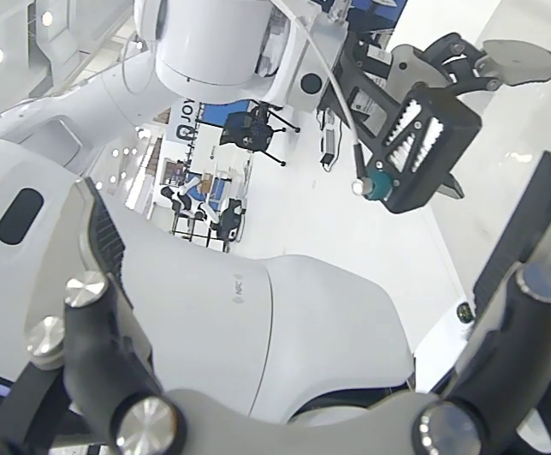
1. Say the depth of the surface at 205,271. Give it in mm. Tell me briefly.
Maybe 484 mm.
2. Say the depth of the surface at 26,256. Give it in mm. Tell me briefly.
Maybe 366 mm.
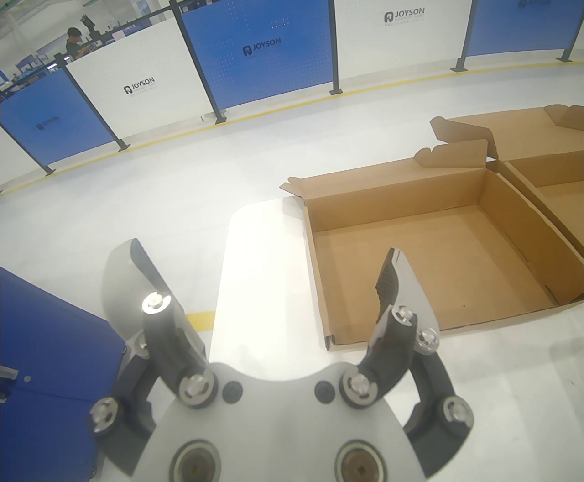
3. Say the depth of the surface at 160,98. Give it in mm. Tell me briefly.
Maybe 2721 mm.
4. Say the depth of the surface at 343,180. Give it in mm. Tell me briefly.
Maybe 435 mm.
